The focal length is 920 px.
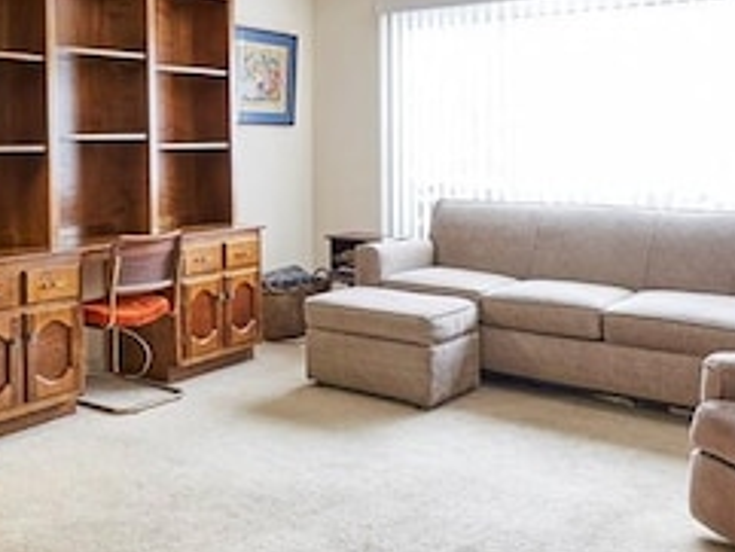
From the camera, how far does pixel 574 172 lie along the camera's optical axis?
18.1 feet

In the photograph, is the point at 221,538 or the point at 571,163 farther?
the point at 571,163

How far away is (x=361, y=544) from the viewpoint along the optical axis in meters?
2.98

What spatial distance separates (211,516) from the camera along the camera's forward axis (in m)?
3.08

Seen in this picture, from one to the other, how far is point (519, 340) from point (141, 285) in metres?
1.84

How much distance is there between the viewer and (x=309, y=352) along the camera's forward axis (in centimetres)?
470

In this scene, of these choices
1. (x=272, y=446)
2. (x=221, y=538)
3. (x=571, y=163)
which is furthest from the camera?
(x=571, y=163)

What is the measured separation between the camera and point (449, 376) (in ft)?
14.9

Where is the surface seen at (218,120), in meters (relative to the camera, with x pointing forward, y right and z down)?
(5.20, -0.86, -0.89)

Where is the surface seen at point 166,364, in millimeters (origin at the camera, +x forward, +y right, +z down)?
(4661, -1029, 449)

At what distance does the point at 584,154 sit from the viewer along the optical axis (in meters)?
5.47

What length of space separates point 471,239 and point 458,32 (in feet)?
4.17

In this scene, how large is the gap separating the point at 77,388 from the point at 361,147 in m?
2.80

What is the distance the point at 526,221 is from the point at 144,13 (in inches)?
93.7

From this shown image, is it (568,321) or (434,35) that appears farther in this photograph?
(434,35)

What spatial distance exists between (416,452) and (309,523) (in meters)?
0.84

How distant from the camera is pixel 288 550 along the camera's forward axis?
9.49 ft

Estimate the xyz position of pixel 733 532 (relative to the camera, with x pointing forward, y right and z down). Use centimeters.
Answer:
(308, 99, 70)

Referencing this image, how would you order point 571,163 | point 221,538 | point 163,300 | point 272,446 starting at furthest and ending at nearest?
point 571,163 > point 163,300 > point 272,446 > point 221,538

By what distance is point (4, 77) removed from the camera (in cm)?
398

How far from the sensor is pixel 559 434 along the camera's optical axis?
13.8 feet

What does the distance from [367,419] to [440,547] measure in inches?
48.8
